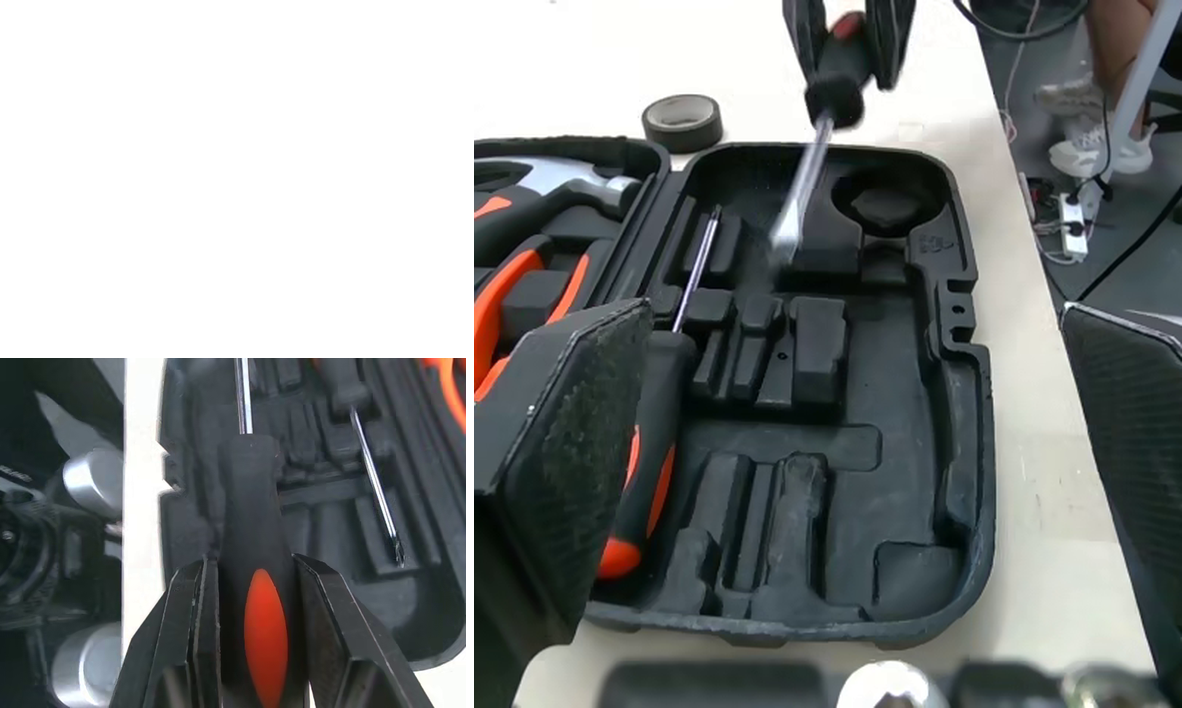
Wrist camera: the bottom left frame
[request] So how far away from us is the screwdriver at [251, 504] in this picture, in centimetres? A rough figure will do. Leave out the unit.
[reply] 9
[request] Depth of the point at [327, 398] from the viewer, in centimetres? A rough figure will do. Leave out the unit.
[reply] 18
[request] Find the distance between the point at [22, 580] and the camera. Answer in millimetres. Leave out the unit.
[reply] 268
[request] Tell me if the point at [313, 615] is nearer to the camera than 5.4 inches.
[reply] Yep.
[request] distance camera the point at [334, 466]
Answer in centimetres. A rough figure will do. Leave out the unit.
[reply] 17
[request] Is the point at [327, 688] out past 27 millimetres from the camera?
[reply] Yep.
